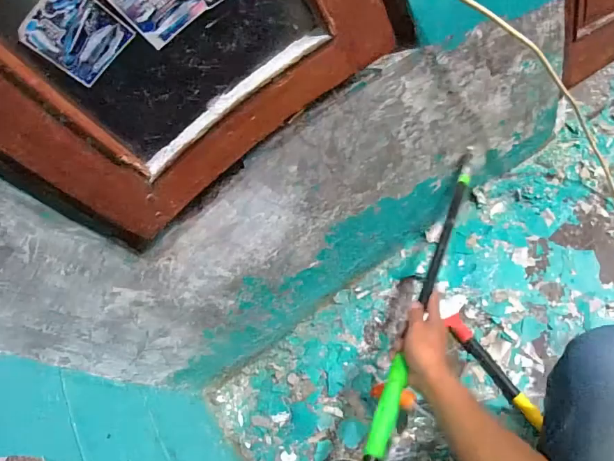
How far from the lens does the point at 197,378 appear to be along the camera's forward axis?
2.952 ft

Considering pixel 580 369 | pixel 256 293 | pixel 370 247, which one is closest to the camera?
pixel 580 369

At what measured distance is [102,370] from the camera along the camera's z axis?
69.2cm

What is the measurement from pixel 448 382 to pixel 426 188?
455mm

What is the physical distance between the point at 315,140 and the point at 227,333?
439 mm

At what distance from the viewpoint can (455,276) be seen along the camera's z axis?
855 mm

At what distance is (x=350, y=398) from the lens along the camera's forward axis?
32.91 inches

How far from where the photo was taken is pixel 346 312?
924mm

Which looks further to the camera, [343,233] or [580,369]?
[343,233]

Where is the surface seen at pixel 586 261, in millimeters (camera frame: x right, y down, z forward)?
(570, 46, 750)

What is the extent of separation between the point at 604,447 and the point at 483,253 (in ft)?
1.991

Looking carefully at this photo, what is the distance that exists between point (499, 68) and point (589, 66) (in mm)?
505

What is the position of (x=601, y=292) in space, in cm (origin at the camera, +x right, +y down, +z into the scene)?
(58.3, 10.8, 70.5)

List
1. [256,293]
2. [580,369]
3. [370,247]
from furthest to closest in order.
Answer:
[370,247], [256,293], [580,369]

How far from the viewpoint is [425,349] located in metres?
0.490

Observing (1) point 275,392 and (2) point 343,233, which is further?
(1) point 275,392

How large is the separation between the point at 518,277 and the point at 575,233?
0.554ft

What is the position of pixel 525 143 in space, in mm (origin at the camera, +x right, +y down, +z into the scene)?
(463, -208, 845)

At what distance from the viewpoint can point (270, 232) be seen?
2.261ft

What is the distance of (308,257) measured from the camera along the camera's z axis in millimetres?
798

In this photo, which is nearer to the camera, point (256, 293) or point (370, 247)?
point (256, 293)

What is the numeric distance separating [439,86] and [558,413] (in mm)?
493

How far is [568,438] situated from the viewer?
29.9 centimetres
